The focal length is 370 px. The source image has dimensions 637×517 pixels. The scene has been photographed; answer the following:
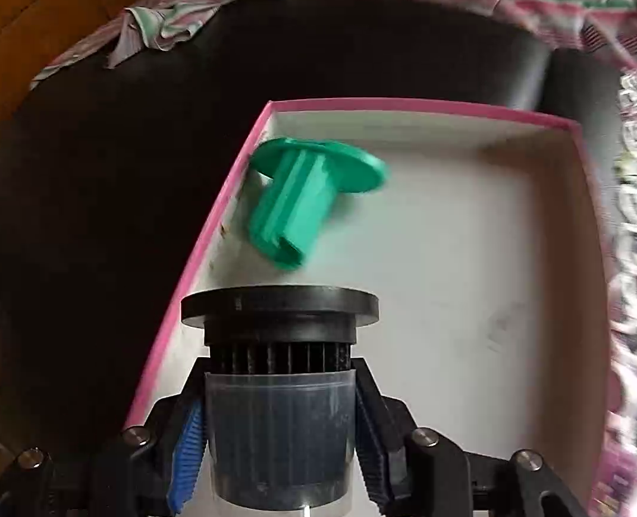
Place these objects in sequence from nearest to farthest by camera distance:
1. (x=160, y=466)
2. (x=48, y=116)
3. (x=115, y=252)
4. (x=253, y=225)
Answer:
(x=160, y=466)
(x=253, y=225)
(x=115, y=252)
(x=48, y=116)

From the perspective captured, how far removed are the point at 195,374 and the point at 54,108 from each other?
56.3 cm

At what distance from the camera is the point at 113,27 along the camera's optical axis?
52.5cm

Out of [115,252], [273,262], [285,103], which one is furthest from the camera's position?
[115,252]

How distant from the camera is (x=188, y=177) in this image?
0.25 meters

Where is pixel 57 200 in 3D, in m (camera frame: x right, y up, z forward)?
(-0.255, 0.060, 0.291)

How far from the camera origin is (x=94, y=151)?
12.29 inches

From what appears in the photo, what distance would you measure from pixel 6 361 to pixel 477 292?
34.0 cm

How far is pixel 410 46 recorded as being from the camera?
27.8 cm

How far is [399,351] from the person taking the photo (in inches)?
6.05

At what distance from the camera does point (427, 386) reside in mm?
143

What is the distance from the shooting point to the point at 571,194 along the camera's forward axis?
0.16 meters

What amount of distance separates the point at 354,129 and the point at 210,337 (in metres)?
0.16

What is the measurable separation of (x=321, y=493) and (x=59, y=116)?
556mm

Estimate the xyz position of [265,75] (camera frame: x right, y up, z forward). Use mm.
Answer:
(-44, 165, 297)

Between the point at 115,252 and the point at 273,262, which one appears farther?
the point at 115,252

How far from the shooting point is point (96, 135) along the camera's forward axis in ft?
1.08

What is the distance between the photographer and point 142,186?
26.2 cm

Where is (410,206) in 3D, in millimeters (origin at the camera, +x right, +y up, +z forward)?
(49, 27, 189)

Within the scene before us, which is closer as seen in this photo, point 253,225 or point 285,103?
point 253,225

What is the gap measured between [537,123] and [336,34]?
0.741 ft

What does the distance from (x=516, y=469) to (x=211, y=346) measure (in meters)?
0.09

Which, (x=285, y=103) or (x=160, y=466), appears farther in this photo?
(x=285, y=103)
